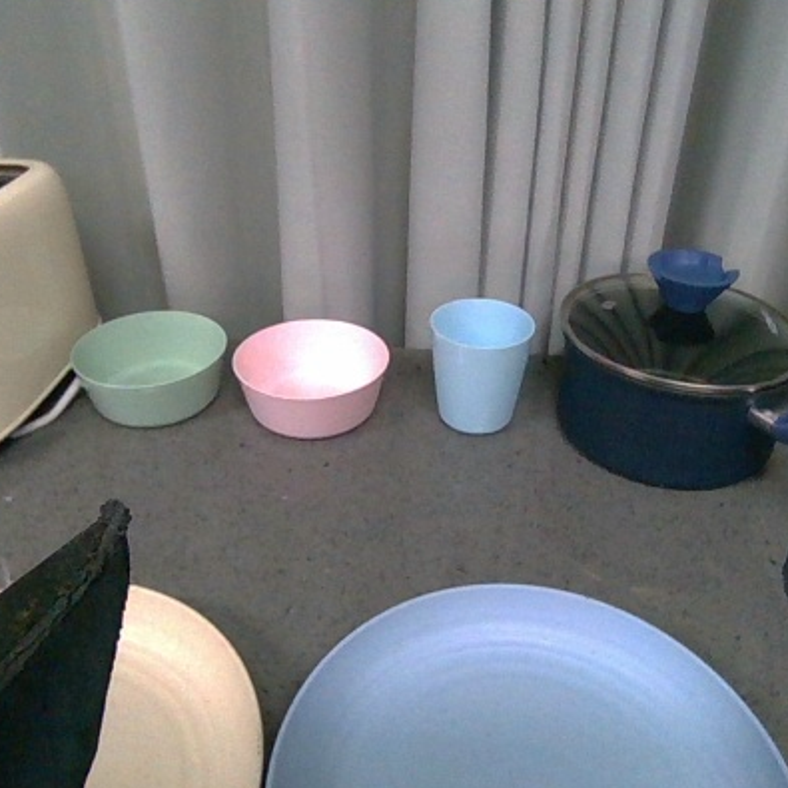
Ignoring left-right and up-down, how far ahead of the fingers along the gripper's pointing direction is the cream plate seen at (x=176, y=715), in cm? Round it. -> Roughly 17 centimetres
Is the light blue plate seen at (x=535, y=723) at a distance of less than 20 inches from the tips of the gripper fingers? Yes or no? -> Yes
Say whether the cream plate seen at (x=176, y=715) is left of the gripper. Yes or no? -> Yes
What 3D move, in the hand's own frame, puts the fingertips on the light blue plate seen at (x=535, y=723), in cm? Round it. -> Right 6 centimetres, down 27 centimetres, forward 17 centimetres
